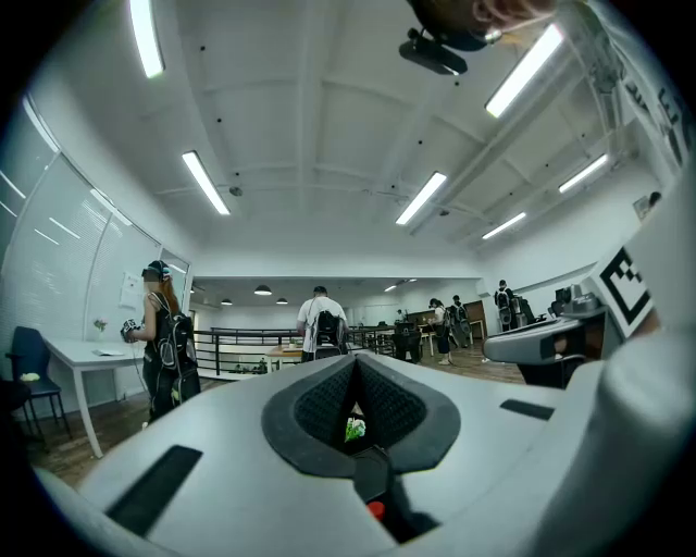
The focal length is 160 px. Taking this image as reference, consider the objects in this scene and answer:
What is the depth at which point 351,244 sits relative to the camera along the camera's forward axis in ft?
12.56

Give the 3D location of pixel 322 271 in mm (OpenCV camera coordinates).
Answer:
(-620, -125, 3481)

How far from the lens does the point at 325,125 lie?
72.93 inches

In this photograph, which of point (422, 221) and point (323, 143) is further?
point (422, 221)

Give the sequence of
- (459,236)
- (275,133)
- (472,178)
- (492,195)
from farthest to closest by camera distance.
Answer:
(459,236) > (492,195) > (472,178) > (275,133)

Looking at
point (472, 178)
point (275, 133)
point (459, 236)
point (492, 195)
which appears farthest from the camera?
point (459, 236)

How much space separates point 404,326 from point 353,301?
2.75 metres

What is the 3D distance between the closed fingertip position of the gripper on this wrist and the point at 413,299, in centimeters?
563.5

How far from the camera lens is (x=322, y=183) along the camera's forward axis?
290.5cm

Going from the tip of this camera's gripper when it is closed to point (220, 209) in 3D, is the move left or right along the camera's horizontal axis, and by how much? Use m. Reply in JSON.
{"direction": "left", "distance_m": 2.019}

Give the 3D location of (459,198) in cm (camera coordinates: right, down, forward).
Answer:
(240.6, -175.7, 307.6)

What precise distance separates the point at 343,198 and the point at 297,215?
3.874 feet

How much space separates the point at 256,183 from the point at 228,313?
4078mm

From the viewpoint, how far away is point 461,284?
5.35 m

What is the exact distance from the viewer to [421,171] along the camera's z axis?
2607 mm

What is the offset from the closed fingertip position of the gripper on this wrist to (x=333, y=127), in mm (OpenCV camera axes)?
(-271, -2228, 1785)

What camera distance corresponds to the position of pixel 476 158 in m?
2.03

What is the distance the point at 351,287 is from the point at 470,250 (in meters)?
4.26

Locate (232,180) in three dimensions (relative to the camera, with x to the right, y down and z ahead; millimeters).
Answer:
(-2189, -1789, 2370)

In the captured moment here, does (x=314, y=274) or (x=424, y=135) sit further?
(x=314, y=274)

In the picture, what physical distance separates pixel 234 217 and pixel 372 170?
126.03 inches

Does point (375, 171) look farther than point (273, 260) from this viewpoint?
No

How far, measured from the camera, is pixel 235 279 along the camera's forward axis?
3.07 metres

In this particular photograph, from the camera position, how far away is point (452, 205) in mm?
3255

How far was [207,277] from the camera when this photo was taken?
2.85m

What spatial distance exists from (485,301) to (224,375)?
736.6 centimetres

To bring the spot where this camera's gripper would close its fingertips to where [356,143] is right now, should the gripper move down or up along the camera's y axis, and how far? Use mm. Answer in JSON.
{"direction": "up", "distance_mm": 2159}
